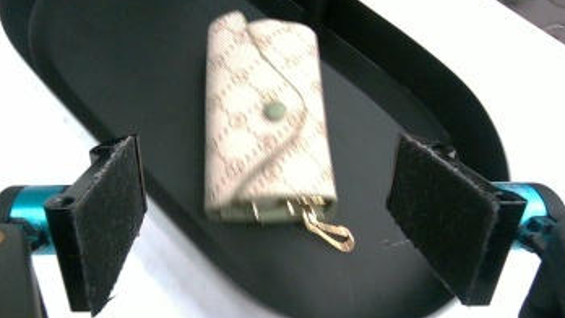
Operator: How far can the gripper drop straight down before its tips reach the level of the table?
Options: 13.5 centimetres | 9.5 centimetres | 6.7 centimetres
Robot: 6.7 centimetres
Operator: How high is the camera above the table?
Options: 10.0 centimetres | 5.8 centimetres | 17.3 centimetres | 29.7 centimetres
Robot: 17.3 centimetres
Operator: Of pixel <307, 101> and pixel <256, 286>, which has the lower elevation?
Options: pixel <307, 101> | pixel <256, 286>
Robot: pixel <256, 286>
